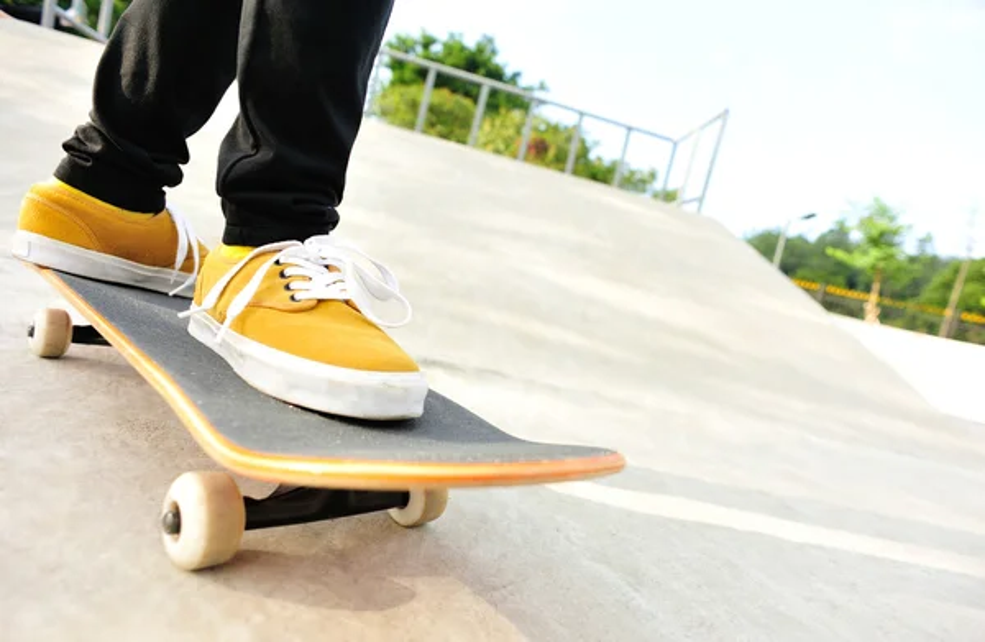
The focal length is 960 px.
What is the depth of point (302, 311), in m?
1.016
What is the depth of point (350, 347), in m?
0.955
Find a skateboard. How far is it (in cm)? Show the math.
Pixel: (291, 435)
Endpoints: (30, 347), (616, 470)
Apparent size = sqrt((616 - 30)**2 + (470 - 347)**2) = 599 px
Actual size ~ 55.0 cm
Distance = focal length * actual size / apparent size = 960 * 55.0 / 599 = 88.1 cm
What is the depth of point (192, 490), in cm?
85.8
